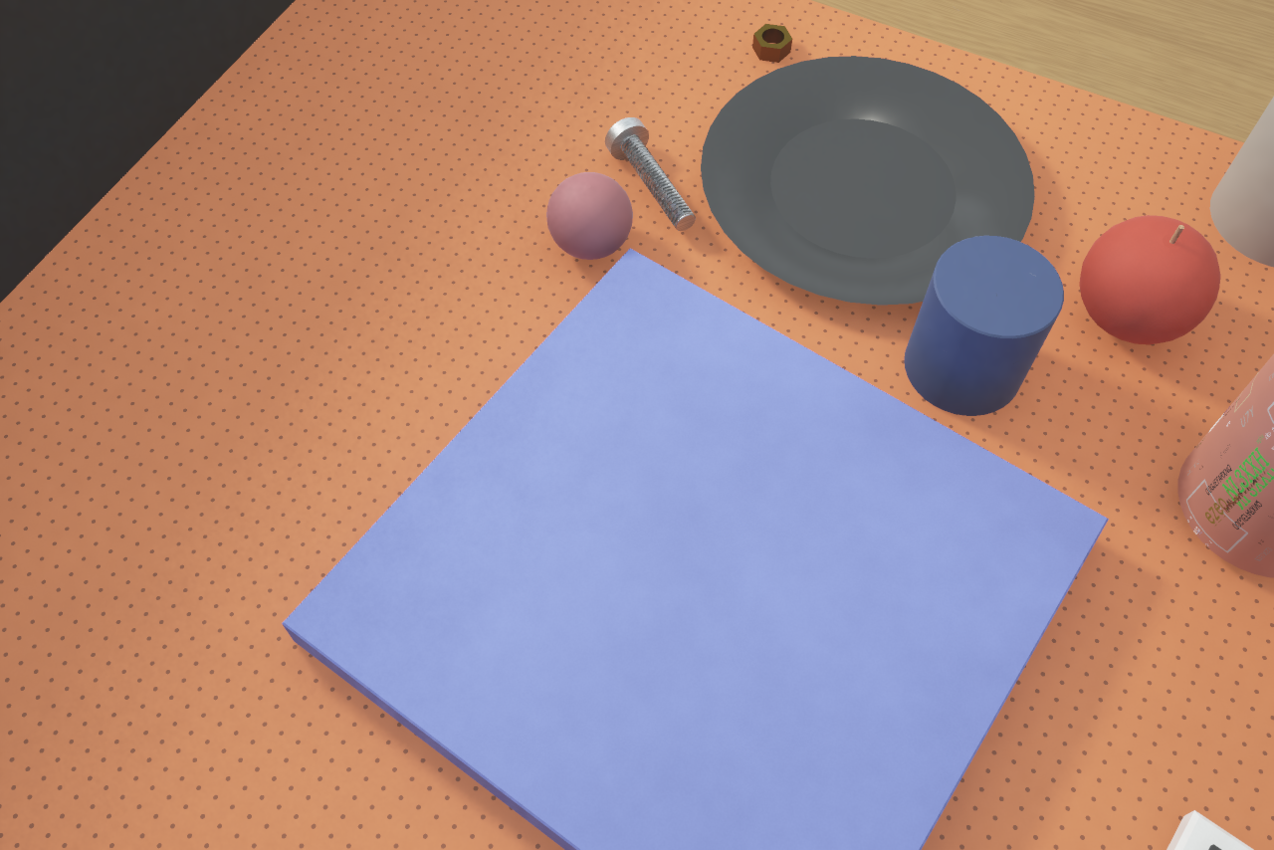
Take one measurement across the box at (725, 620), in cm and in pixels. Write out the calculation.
Actual span: about 25.1 cm
Edge pixels: (436, 456), (971, 760)
Span in pixels = sqrt((971 - 436)^2 + (760 - 456)^2) = 615 px
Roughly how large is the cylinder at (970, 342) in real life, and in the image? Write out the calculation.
Actual span: about 8.3 cm
Edge pixels: (938, 407), (1021, 242)
Span in pixels = sqrt((1021 - 938)^2 + (407 - 242)^2) = 185 px
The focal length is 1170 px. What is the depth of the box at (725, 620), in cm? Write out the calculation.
Depth = focal length * actual span / span in pixels = 1170 * 25.1 / 615 = 47.8 cm
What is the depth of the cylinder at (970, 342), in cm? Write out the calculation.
Depth = focal length * actual span / span in pixels = 1170 * 8.3 / 185 = 52.5 cm
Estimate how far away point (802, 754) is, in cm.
44.3
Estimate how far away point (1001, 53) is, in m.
1.682
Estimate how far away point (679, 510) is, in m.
0.496
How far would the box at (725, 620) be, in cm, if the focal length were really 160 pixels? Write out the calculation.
Depth = focal length * actual span / span in pixels = 160 * 25.1 / 615 = 6.5 cm
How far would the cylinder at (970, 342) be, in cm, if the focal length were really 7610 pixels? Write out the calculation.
Depth = focal length * actual span / span in pixels = 7610 * 8.3 / 185 = 341.4 cm
